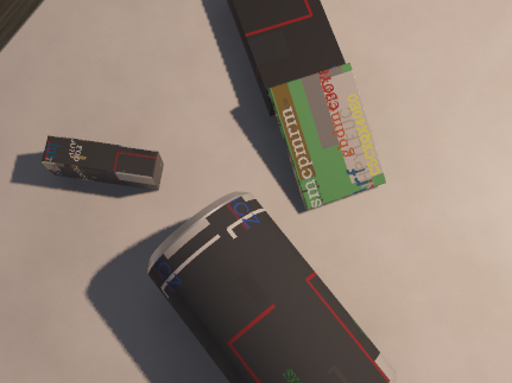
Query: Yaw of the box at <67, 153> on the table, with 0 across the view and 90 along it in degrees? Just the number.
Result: 8
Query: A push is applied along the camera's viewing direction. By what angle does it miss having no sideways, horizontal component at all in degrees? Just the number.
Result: 13
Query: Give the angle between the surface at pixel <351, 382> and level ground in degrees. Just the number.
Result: 18
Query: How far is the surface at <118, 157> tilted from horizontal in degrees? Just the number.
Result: 0
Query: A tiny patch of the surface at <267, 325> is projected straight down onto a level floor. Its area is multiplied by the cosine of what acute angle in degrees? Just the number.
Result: 6
